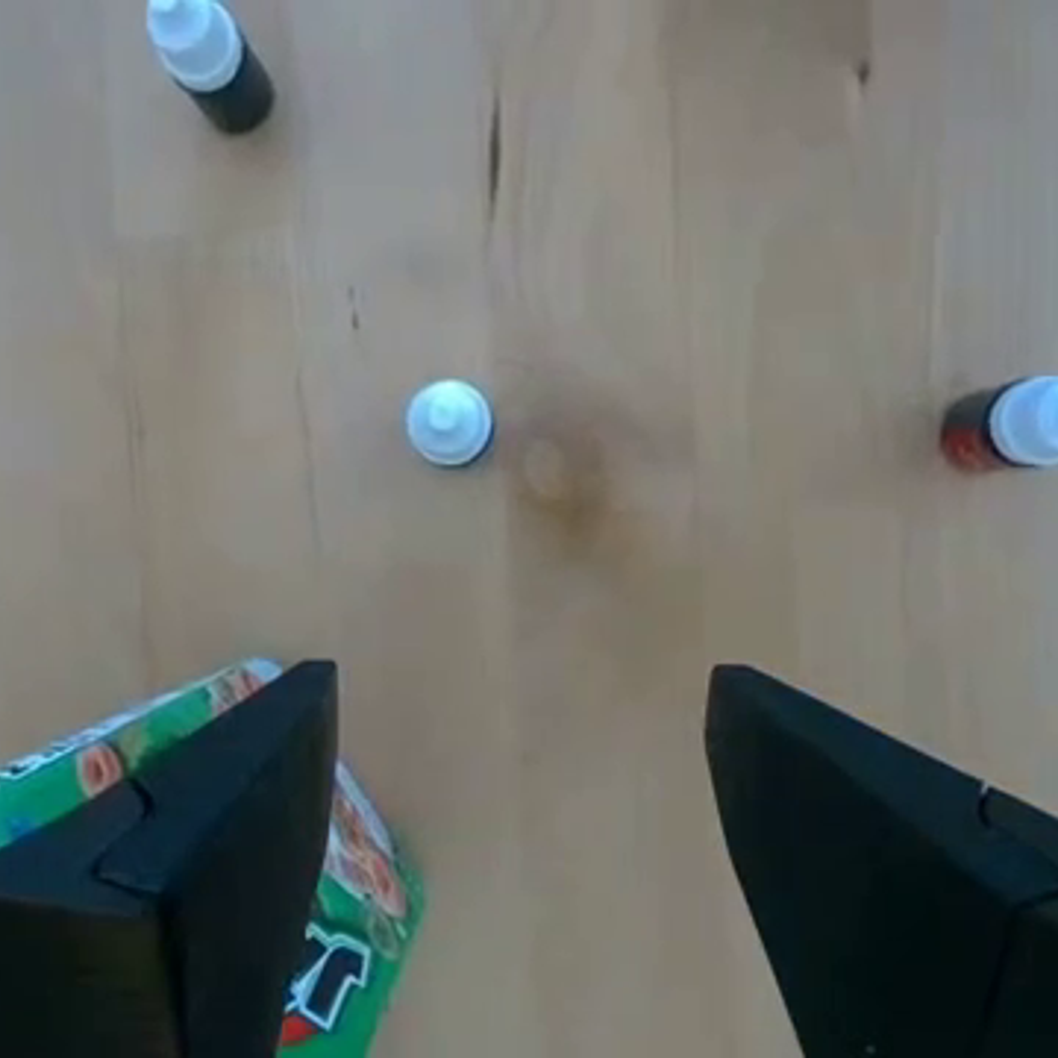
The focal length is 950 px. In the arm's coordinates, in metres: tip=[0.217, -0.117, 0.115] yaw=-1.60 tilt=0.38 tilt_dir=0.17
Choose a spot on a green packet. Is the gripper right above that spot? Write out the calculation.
Green packet: at (362, 918)
Going straight down, the gripper lands at: (516, 628)
Gap right in the picture ≈ -0.032 m
Gap up in the picture ≈ -0.057 m
Picture right, in the arm's axes = (cos(yaw), sin(yaw)) = (cos(-1.60), sin(-1.60)) = (-0.029, -1.000)
Picture up, in the arm's axes = (-sin(yaw), cos(yaw)) = (1.000, -0.029)
Move = gap right × picture right + gap up × picture up = -0.032 × (-0.029, -1.000) + (-0.057) × (1.000, -0.029) = (-0.056, 0.034) m
Target = tip + move = (0.217, -0.117) + (-0.056, 0.034) = (0.161, -0.083) m
Length of the move = √((-0.056)² + 0.034²) = 0.066 m
Lined up (within 0.02 m)? 0.066 ≥ 0.02, so no
